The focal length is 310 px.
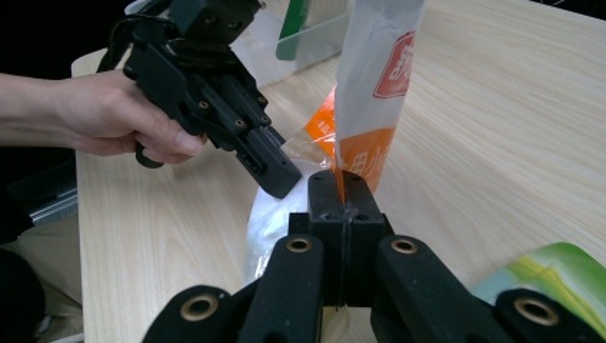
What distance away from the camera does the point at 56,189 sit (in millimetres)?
1212

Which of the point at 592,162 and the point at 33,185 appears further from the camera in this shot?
the point at 33,185

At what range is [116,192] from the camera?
292 millimetres

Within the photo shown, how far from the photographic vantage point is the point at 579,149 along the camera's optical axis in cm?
24.6

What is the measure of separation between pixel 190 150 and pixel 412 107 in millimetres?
217

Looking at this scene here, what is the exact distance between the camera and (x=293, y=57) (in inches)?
14.16

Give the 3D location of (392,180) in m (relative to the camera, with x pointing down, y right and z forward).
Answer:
(0.008, 0.073, 0.253)

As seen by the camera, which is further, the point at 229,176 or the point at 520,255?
the point at 229,176

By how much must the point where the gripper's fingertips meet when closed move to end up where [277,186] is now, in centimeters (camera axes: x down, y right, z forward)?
(0.2, -2.3, 7.0)

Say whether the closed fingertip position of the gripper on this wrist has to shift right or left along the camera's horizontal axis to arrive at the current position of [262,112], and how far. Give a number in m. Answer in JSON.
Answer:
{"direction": "left", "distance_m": 0.035}

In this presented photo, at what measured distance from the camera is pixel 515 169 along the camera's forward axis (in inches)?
9.53

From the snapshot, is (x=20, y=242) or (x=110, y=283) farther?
(x=20, y=242)

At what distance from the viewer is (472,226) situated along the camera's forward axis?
217 millimetres

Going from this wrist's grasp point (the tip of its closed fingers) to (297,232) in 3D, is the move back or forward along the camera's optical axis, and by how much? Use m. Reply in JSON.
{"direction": "back", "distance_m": 0.026}

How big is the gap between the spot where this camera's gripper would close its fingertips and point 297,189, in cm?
6.6

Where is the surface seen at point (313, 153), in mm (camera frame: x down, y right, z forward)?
(-10, 6, 174)

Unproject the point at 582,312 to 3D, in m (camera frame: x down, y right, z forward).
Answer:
(0.072, 0.142, 0.157)

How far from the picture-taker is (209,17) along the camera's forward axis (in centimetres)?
18.5

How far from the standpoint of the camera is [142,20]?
0.191 metres

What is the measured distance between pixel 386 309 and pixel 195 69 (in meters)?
0.180

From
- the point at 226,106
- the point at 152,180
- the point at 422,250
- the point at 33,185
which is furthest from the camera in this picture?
the point at 33,185

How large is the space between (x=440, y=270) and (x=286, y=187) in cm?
12.5

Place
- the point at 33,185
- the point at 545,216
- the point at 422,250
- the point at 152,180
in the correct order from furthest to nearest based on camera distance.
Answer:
the point at 33,185 → the point at 152,180 → the point at 545,216 → the point at 422,250

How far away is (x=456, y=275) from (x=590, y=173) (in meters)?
0.137

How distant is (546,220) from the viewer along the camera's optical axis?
0.692 feet

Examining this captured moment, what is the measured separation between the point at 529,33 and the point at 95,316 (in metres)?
0.515

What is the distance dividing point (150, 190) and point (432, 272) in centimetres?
28.2
